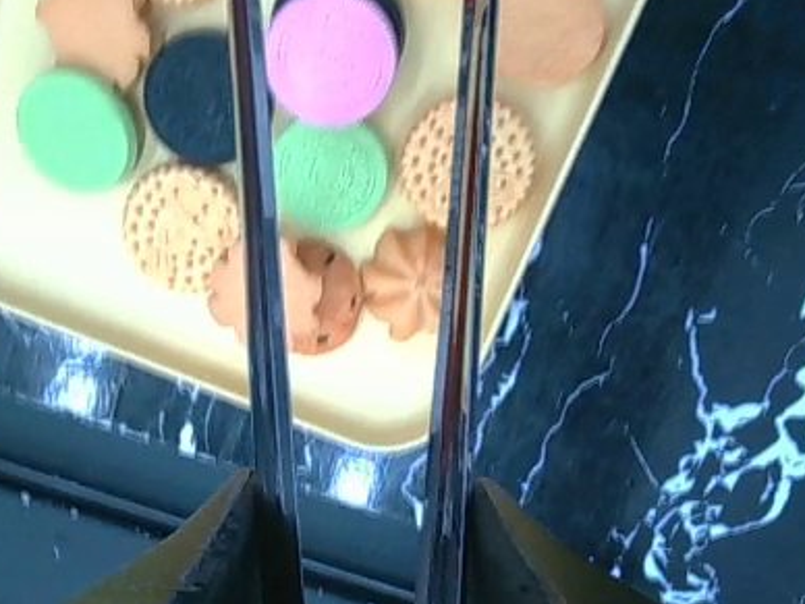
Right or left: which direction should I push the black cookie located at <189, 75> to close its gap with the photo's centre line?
right

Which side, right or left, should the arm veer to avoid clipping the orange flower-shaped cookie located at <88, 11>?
right

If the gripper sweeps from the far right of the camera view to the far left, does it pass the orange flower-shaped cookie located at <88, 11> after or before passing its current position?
after

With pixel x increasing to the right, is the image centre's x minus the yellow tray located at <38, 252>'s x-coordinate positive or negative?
positive

